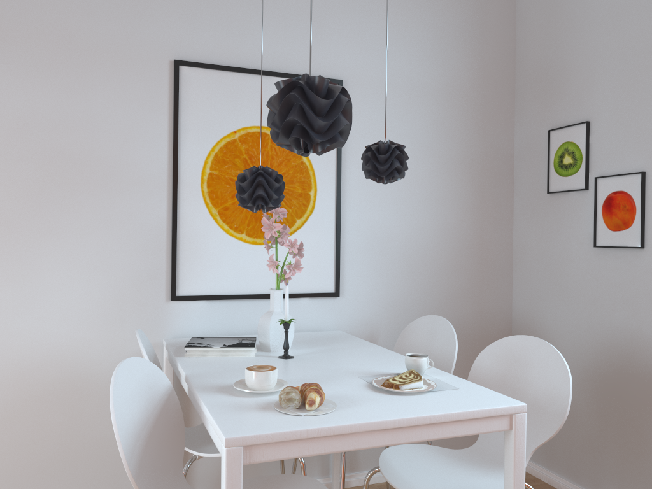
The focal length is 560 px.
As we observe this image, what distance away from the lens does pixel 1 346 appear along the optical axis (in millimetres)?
2245

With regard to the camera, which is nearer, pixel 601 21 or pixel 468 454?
pixel 468 454

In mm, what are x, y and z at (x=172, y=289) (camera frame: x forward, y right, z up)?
(2459, -593, -223)

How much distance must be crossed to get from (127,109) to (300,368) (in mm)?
1335

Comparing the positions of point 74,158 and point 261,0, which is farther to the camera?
point 261,0

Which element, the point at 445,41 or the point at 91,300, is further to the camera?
the point at 445,41

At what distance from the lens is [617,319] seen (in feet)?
8.16

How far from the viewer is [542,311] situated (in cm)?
290

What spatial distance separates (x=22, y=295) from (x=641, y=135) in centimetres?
265

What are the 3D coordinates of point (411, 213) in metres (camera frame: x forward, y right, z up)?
(2.89, 0.53, 0.13)

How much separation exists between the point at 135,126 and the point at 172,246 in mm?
536

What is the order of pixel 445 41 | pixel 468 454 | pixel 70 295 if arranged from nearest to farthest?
pixel 468 454
pixel 70 295
pixel 445 41

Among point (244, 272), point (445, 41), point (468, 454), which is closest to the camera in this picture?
point (468, 454)

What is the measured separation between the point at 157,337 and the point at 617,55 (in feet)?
7.81

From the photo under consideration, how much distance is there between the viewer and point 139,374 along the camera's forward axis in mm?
1625

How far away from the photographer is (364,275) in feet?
9.19

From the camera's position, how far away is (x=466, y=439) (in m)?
3.02

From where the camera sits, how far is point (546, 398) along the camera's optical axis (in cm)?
191

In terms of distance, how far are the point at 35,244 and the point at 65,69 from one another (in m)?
0.73

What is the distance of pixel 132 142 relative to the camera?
2.41 metres

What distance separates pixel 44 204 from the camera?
2.30 metres

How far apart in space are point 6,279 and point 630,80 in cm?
274

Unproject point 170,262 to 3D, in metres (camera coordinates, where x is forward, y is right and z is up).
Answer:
(2.47, -0.61, -0.11)
